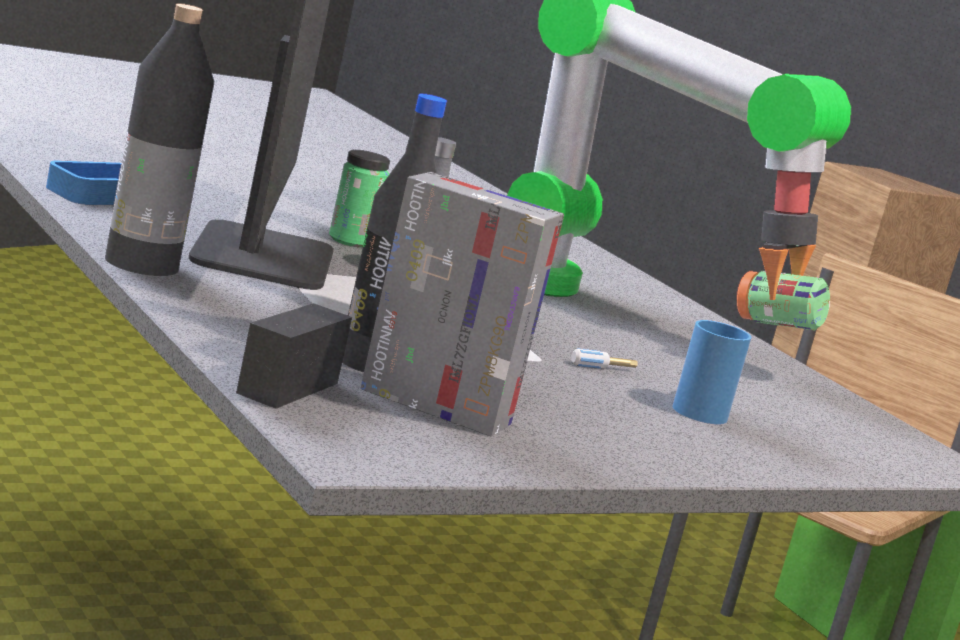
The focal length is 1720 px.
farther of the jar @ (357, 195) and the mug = the jar
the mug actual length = 0.4 ft
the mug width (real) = 0.2 ft
